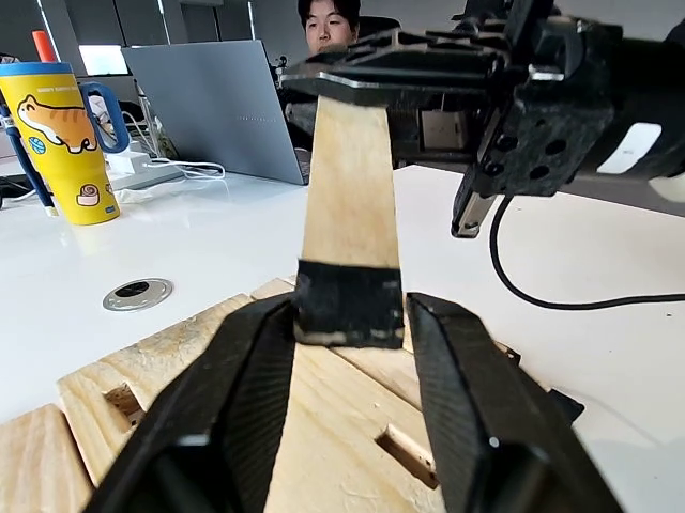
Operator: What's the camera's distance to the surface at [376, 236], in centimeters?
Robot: 9.9 centimeters
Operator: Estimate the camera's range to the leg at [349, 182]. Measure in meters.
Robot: 0.108 meters
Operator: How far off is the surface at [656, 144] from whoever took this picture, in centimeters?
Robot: 12.8 centimeters
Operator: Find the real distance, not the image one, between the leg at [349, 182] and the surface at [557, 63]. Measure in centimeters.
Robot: 8.8 centimeters
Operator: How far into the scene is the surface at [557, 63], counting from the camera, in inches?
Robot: 4.6 inches
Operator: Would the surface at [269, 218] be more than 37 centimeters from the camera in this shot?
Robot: yep
